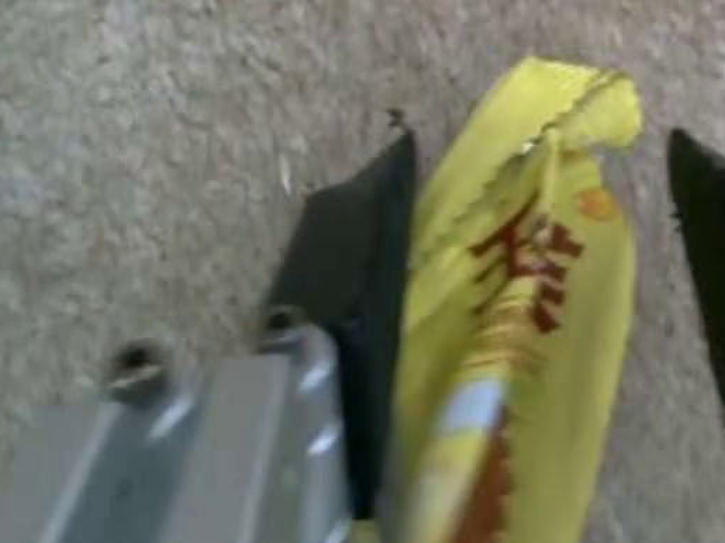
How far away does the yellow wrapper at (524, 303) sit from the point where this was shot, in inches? 4.5in.
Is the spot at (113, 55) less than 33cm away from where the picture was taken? Yes.
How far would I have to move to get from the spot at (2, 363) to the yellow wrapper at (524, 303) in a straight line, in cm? 9.6cm.
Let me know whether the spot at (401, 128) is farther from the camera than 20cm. No.
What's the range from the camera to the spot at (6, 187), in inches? 5.7in.
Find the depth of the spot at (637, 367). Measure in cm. 13.6cm.
